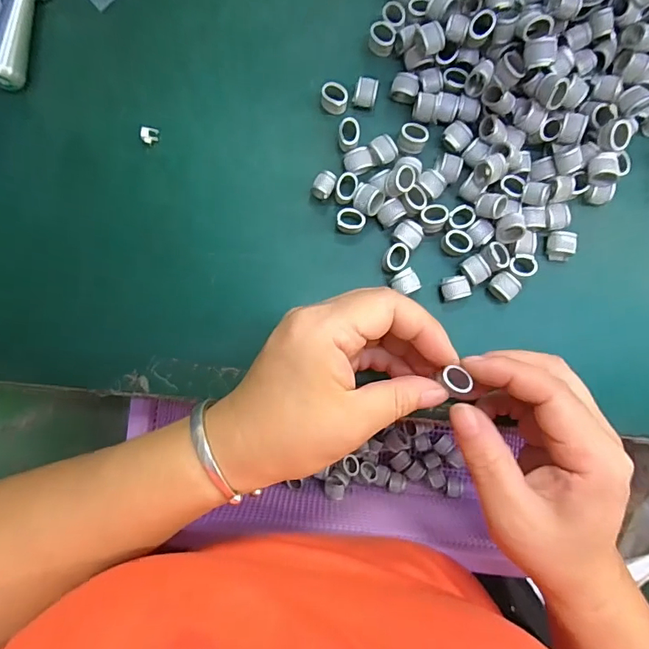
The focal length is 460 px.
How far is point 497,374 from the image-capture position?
0.707 feet

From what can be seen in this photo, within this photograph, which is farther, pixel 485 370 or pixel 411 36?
pixel 411 36

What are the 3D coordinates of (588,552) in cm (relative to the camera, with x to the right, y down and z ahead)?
(11.8, 10.2, 20.4)

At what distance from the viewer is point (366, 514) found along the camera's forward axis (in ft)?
1.111

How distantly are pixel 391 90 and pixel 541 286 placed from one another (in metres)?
0.151

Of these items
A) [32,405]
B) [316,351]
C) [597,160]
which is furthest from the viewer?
[32,405]

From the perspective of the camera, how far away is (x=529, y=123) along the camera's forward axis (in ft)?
0.880

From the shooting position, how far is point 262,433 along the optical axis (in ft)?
0.625

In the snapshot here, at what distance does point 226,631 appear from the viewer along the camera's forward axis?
0.166 m

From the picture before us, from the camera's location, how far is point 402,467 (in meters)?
0.371

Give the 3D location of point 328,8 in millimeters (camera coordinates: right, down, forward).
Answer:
(3, -198, 286)

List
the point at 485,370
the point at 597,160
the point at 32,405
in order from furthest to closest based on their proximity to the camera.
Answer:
the point at 32,405, the point at 597,160, the point at 485,370

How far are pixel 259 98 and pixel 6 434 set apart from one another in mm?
1053

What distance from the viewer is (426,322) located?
0.204 meters

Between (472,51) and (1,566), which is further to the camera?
(472,51)

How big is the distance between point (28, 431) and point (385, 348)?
41.99 inches

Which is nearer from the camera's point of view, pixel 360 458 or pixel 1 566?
pixel 1 566

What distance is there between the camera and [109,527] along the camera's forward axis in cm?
19.6

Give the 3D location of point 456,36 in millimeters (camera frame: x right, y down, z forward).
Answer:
(76, -165, 261)

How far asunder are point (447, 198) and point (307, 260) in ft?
0.309

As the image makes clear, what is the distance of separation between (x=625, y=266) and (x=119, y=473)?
30.6cm

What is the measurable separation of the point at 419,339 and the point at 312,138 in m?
0.153

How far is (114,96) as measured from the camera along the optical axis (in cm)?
28.0
